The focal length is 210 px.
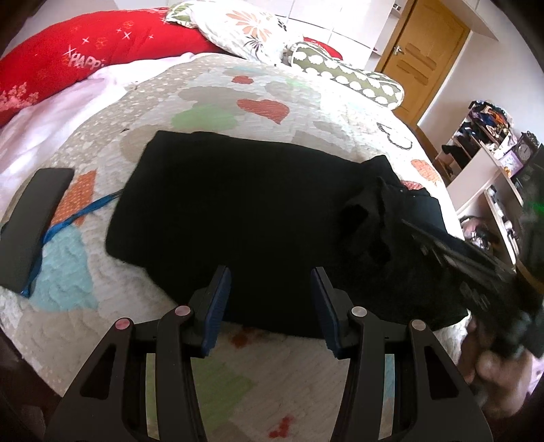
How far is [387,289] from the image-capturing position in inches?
5.86

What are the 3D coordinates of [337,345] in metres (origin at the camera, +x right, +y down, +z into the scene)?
(0.025, 0.045, 0.064)

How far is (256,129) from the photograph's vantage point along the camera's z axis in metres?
0.275

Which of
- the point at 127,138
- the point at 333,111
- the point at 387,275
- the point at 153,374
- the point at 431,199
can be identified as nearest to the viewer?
the point at 153,374

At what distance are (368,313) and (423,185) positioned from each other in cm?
36.0

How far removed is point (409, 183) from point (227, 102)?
34.0 cm

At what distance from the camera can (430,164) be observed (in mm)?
381

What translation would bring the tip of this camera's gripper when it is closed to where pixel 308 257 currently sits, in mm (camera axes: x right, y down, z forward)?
(30, -8, 27)

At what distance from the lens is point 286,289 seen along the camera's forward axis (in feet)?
0.470

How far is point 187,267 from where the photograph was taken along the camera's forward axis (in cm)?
12.7

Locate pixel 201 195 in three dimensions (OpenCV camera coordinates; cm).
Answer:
(-4.9, -2.0, 14.6)

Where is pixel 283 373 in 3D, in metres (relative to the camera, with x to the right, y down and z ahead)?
(0.010, 0.106, 0.119)

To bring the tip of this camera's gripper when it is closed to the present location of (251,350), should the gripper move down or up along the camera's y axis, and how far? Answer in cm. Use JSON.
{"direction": "down", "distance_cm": 5.3}

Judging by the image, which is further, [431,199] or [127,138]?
[431,199]

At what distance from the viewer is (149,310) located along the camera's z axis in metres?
0.122

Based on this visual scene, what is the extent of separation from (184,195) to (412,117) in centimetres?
338.4

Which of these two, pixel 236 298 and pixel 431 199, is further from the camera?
pixel 431 199

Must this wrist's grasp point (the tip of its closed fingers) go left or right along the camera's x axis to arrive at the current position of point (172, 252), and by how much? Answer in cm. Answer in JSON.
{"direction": "left", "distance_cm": 6.3}

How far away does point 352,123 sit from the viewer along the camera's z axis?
38.0cm

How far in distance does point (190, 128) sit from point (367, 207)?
0.235 m

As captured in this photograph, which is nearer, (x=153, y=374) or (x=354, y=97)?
(x=153, y=374)

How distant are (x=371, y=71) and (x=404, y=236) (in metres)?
0.758

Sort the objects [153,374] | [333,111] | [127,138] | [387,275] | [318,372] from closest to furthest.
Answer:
[153,374], [318,372], [387,275], [127,138], [333,111]

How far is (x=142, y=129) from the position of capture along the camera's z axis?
226mm

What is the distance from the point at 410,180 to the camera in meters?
0.304

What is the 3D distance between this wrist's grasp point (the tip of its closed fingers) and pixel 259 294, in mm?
17

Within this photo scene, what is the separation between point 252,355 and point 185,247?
0.285 ft
